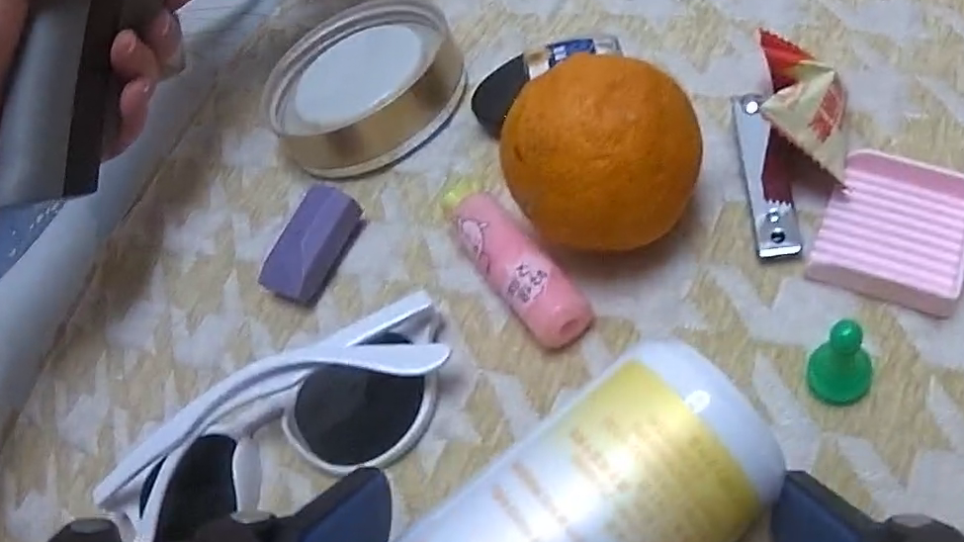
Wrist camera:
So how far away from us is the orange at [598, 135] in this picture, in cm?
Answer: ~17.2 cm
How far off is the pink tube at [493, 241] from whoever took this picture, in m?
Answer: ~0.202 m
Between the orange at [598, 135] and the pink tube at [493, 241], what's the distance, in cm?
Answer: ~4.7 cm
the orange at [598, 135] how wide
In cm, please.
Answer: ~5.1 cm
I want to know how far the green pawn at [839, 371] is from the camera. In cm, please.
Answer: ~16.8 cm
